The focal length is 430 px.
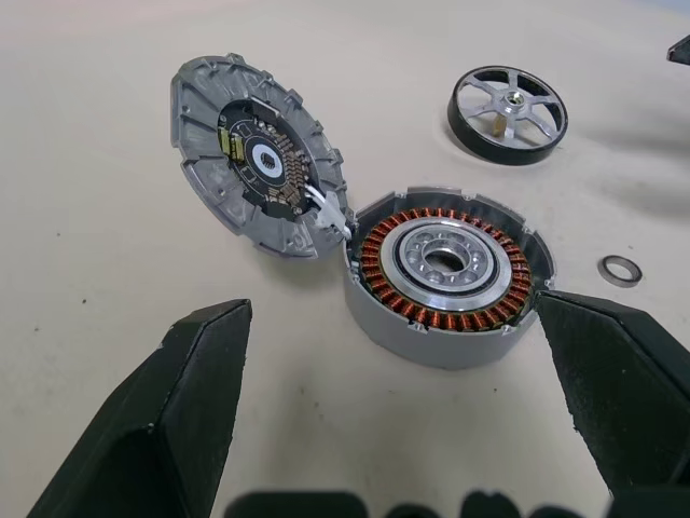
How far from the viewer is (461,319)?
0.158 m

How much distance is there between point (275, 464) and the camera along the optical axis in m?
0.141

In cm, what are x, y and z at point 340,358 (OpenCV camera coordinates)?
(-0.2, 3.9, 17.1)

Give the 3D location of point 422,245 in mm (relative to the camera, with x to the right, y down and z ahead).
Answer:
(32, -7, 182)

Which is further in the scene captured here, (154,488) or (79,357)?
(79,357)

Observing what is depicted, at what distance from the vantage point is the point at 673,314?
197 mm

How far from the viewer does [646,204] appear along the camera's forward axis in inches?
9.95

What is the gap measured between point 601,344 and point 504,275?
9.5 cm

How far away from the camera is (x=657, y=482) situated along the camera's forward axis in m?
0.063

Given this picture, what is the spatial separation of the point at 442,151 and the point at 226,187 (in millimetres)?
183

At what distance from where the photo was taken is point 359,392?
0.529 feet

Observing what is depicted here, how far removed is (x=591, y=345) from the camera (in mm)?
83

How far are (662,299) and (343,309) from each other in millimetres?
154

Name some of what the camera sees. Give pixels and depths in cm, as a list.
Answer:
- dull grey cast-metal lid (256, 154): 15.5 cm

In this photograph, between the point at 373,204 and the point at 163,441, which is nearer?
the point at 163,441

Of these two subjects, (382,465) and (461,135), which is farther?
(461,135)

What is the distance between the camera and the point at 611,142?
11.82 inches

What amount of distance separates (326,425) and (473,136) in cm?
19.8
